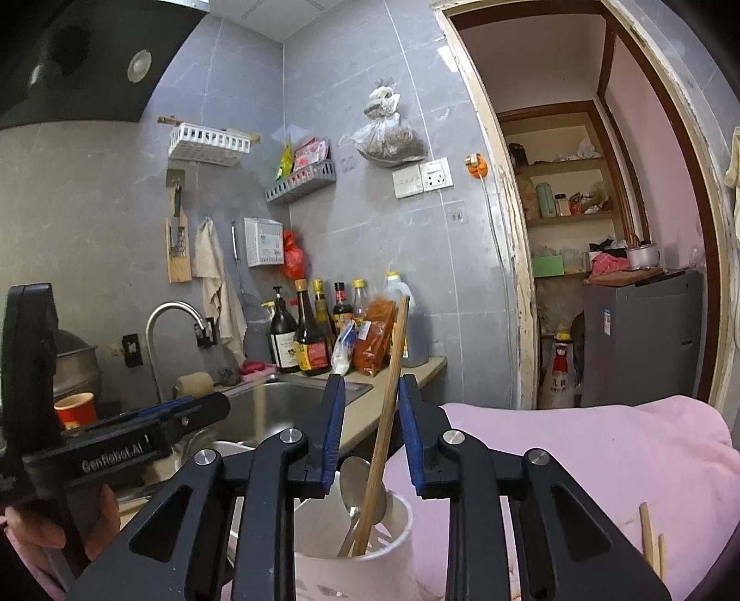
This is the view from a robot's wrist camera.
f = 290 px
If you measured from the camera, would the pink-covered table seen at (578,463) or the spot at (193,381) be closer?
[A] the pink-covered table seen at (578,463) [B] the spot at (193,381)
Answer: A
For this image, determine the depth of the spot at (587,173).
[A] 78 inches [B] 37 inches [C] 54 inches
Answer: C
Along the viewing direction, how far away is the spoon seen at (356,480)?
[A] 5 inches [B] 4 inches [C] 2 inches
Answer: A
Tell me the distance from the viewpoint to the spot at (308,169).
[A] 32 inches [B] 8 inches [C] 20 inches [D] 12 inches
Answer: A
